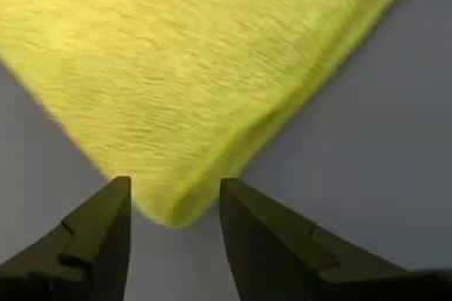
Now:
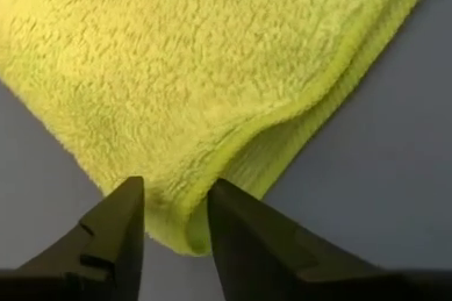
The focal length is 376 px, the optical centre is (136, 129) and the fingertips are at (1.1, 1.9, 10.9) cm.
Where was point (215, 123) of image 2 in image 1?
[199, 103]
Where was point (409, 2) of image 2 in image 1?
[381, 4]
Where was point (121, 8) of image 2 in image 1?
out of view
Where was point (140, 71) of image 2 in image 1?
[129, 48]
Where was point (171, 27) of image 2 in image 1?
[163, 10]
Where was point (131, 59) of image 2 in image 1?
[122, 37]
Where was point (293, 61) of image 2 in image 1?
[275, 52]
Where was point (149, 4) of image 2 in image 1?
out of view
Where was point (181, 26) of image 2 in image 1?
[173, 9]
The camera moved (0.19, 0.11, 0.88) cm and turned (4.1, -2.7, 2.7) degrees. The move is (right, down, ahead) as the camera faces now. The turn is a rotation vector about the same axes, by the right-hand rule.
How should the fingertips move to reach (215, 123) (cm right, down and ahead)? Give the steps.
In image 1: (199, 103)
Lens distortion: small
Corrected for the turn = (199, 103) rotated by (-4.1, 2.7, -2.7) degrees = (217, 126)
Shift in y = 126 - 123 = 3 px, too small to triangulate
Depth ≈ 11.6 cm
Right of the camera = (x - centre x) · depth / focal length = (215 - 136) · 11.6 / 376 = 2.4 cm
Down from the camera = (y - centre y) · depth / focal length = (123 - 129) · 11.6 / 376 = -0.2 cm
From the fingertips = (right, down, depth) - fingertips = (2.4, -0.2, 11.6) - (1.1, 1.9, 10.9) = (1.3, -2.1, 0.7) cm
If I closed now, would that point be between the fingertips? maybe
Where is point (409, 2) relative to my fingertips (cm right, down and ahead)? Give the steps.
In image 1: (381, 4)
Lens distortion: small
Corrected for the turn = (381, 4) rotated by (-4.1, 2.7, -2.7) degrees = (395, 18)
Shift in y = 18 - 2 = 16 px
Pixels from centre = 18 - 129 = -111 px
Depth = (focal length · move down - pixels from centre · move ahead) / shift = (376 · 0.11 - (-111) · 0.88) / 16 = (41.36 - (-97.68)) / 16 = 139.04 / 16 = 8.7 cm
Right of the camera = (x - centre x) · depth / focal length = (409 - 136) · 8.7 / 376 = 6.3 cm
Down from the camera = (y - centre y) · depth / focal length = (2 - 129) · 8.7 / 376 = -2.9 cm
From the fingertips = (right, down, depth) - fingertips = (6.3, -2.9, 8.7) - (1.1, 1.9, 10.9) = (5.2, -4.8, -2.2) cm
If I closed now, would that point be between the fingertips? no
